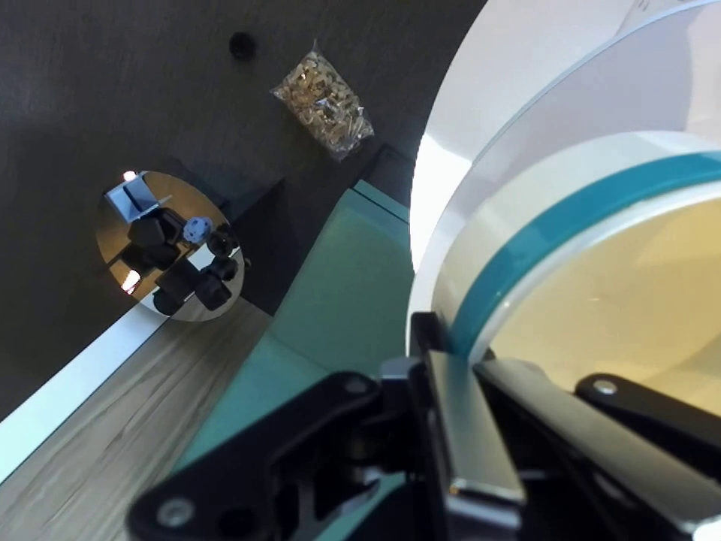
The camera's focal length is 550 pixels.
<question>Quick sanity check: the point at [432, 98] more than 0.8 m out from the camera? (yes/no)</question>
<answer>Yes</answer>
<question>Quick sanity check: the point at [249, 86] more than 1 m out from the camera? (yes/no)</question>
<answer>Yes</answer>
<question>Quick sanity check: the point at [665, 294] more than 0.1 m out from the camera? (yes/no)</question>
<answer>Yes</answer>
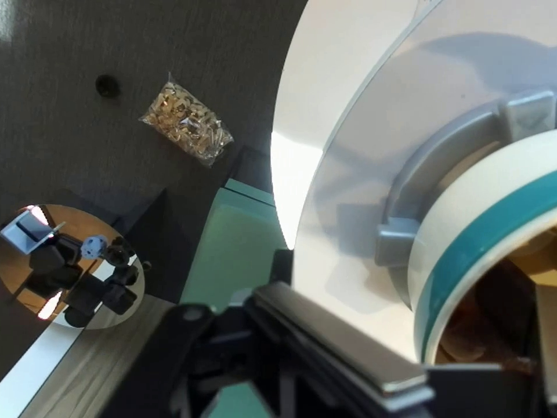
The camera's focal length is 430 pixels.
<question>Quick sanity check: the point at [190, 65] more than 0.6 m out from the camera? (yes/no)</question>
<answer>Yes</answer>
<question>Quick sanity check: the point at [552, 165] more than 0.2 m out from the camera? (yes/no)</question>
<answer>No</answer>
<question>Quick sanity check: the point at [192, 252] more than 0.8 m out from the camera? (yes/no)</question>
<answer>Yes</answer>
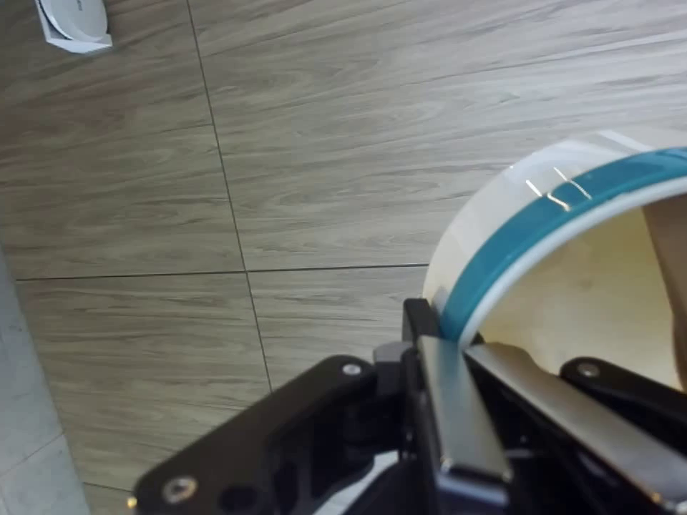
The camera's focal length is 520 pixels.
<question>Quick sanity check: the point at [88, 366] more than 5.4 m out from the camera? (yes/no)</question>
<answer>No</answer>
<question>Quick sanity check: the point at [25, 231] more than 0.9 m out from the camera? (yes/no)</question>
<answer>Yes</answer>
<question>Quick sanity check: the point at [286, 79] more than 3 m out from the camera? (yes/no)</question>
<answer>No</answer>
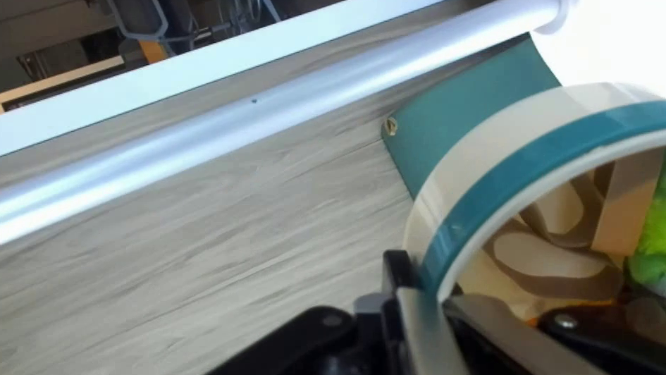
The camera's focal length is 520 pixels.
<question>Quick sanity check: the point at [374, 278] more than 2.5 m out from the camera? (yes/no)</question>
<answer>No</answer>
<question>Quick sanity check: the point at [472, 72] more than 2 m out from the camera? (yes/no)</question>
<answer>No</answer>
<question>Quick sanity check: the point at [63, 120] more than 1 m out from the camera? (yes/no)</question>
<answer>Yes</answer>
